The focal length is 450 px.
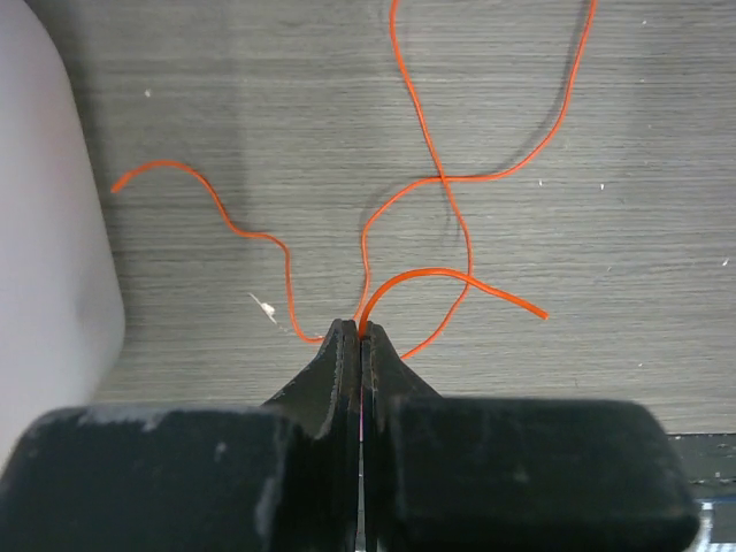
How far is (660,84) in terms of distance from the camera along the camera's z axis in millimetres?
224

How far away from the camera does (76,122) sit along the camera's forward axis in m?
0.206

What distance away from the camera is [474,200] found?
24.4 centimetres

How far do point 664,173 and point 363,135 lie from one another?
163mm

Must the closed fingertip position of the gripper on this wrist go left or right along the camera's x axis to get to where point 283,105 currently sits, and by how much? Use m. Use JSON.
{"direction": "left", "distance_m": 0.039}

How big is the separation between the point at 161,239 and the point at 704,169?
0.297 metres

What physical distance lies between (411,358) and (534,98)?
16.0cm

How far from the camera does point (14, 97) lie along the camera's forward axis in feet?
0.518

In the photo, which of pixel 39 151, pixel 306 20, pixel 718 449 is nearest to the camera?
pixel 39 151

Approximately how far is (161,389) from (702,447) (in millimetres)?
371

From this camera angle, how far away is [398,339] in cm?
27.4

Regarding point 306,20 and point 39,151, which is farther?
point 306,20

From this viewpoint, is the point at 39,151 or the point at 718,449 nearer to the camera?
the point at 39,151

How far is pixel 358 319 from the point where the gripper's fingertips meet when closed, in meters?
0.118

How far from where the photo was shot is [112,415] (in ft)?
0.112

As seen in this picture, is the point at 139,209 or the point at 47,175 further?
the point at 139,209

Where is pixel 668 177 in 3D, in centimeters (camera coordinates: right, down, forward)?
(16.3, -5.5, 24.3)

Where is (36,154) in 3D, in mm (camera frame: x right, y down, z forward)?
(-124, -46, 167)

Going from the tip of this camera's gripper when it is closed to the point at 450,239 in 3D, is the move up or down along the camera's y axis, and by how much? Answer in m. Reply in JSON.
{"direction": "up", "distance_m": 0.040}

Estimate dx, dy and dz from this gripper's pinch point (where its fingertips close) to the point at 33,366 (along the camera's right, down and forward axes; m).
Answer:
(-0.112, 0.012, 0.004)

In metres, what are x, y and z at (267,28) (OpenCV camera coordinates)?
(-0.048, -0.117, 0.209)

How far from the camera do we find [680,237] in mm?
256

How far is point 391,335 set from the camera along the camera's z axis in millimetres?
273

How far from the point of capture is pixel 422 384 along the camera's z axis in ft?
0.309

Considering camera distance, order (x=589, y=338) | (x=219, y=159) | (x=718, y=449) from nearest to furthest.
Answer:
(x=219, y=159)
(x=589, y=338)
(x=718, y=449)

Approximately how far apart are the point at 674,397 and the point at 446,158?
227 millimetres

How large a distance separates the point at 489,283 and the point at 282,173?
13.2 centimetres
